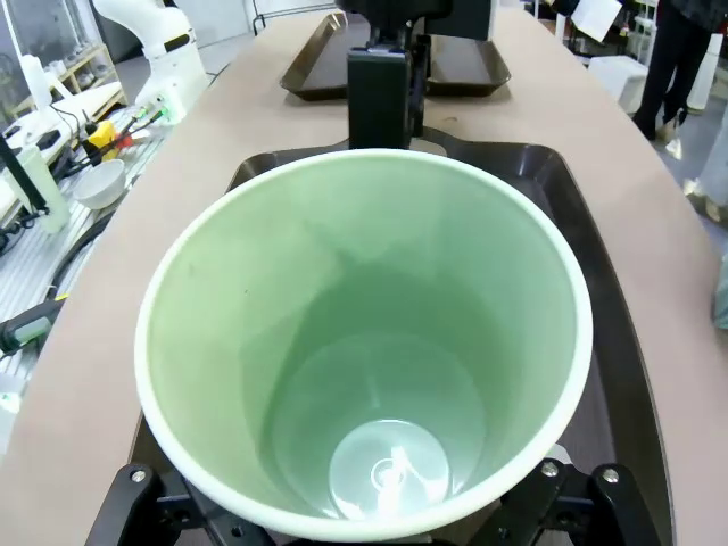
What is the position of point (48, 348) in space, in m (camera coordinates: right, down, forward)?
(-0.274, 0.056, 0.278)

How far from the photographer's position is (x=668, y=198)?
318 mm

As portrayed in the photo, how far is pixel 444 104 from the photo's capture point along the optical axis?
1.460 feet

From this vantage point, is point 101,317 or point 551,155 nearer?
point 101,317

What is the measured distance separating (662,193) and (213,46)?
14.620 ft

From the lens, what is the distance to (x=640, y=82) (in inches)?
73.88

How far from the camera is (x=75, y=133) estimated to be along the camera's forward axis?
813 mm

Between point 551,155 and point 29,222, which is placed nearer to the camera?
point 551,155

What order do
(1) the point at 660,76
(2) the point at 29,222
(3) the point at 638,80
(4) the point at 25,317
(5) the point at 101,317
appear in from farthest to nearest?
(3) the point at 638,80
(1) the point at 660,76
(2) the point at 29,222
(4) the point at 25,317
(5) the point at 101,317

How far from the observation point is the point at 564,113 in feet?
1.378

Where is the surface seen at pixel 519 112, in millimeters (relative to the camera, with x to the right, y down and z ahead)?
(178, -199, 425)

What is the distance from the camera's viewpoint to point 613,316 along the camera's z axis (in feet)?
0.733

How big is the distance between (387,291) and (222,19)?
15.070 ft

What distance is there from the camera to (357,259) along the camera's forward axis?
0.484 ft

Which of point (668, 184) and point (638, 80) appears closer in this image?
point (668, 184)

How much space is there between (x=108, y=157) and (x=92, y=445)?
0.734 meters

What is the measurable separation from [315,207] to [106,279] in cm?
29.0

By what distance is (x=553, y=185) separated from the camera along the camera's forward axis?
318 millimetres

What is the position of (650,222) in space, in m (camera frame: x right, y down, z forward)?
(0.252, -0.055, 0.300)

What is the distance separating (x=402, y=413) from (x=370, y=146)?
13.3 cm

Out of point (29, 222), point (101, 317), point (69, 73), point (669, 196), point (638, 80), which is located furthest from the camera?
point (69, 73)

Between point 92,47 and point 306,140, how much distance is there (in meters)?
3.371

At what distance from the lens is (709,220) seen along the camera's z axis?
1.520 m
